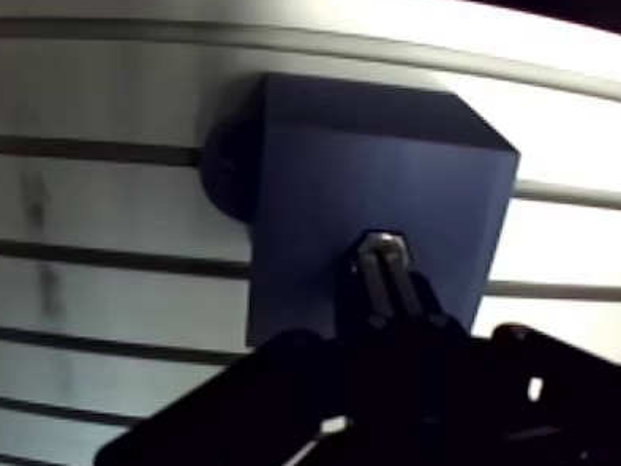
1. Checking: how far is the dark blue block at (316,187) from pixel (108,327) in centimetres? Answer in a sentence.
Measured point to point, the dark blue block at (316,187) and pixel (108,327) are 15 cm apart.
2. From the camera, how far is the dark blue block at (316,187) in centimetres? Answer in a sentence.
Relative to the camera, the dark blue block at (316,187) sits at a depth of 17 cm.
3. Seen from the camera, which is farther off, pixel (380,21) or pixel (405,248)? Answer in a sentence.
Of pixel (380,21) and pixel (405,248), the one farther from the camera is pixel (380,21).
